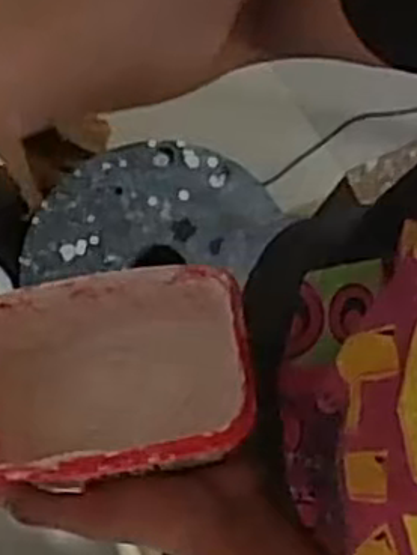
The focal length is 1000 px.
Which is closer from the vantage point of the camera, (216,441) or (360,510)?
(360,510)

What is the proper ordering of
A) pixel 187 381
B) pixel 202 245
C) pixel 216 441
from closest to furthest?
1. pixel 216 441
2. pixel 187 381
3. pixel 202 245

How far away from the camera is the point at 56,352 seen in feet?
1.82

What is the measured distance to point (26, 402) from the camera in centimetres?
54.3

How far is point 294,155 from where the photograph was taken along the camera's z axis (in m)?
1.98

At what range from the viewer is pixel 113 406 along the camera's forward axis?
1.812 ft

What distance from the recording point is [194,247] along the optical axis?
182.8 centimetres

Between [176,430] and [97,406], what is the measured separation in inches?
1.82

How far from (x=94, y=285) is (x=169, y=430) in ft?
0.30

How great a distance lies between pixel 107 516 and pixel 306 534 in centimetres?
10.7

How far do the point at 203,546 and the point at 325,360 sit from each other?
0.12 m

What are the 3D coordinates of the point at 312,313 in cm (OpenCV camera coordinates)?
(5.4, 1.9, 51.8)

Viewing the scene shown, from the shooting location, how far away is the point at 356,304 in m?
0.50

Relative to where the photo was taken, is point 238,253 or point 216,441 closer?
point 216,441

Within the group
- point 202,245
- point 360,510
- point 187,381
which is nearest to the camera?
point 360,510

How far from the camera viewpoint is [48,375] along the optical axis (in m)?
0.55

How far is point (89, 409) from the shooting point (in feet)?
1.80

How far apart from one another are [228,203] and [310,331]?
1.34m

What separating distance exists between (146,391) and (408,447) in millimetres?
213

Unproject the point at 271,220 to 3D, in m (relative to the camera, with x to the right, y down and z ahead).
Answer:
(0.120, -0.108, 1.884)

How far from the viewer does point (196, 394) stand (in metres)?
0.56

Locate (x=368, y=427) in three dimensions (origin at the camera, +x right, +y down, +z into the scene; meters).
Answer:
(0.067, 0.064, 0.421)
